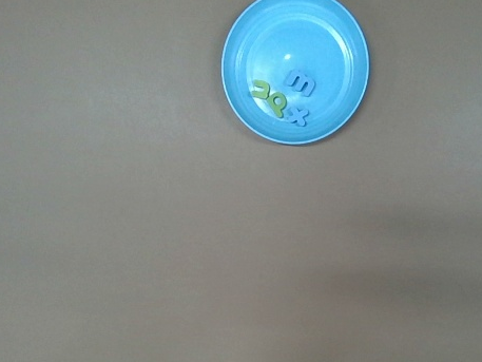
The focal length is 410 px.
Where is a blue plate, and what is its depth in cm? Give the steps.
Location: (254, 44)
Endpoints: (222, 67), (369, 67)
Apparent size = 369 − 222 = 147 px
Physical size ≈ 19.9 cm
Distance from the camera = focal length × physical size ÷ apparent size = 410 × 19.9 ÷ 147 = 55.5 cm
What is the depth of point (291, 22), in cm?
55.1
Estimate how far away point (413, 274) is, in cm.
62.4
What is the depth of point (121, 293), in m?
0.647
